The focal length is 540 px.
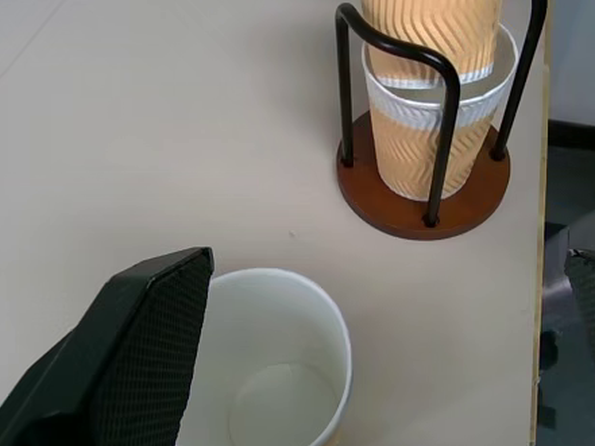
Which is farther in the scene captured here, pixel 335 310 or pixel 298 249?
pixel 298 249

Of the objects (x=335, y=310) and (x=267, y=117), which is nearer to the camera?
(x=335, y=310)

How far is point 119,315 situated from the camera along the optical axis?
7.2cm

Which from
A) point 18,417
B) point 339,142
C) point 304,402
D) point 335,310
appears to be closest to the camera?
point 18,417

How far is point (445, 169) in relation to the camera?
10.90 inches

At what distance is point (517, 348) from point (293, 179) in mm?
166

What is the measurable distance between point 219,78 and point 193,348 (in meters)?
0.337

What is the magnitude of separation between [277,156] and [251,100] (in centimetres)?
5.7

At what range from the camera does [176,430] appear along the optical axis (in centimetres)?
8.6

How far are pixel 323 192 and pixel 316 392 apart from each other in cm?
12.5

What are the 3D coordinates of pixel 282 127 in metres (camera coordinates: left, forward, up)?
(0.010, 0.369, 0.066)

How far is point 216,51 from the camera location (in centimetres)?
42.0

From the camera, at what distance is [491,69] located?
24.9cm

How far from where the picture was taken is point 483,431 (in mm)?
250

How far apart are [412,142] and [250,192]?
0.374ft

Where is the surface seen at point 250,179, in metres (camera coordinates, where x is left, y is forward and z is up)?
(0.030, 0.348, 0.028)

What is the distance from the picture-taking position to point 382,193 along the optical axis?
1.070 feet

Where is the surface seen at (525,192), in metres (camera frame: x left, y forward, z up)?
(-0.141, 0.322, 0.019)

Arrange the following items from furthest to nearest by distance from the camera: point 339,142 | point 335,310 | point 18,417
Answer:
point 339,142 > point 335,310 > point 18,417

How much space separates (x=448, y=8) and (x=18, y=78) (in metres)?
0.359

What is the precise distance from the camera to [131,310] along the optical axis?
0.239ft

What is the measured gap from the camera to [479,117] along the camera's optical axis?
0.857ft
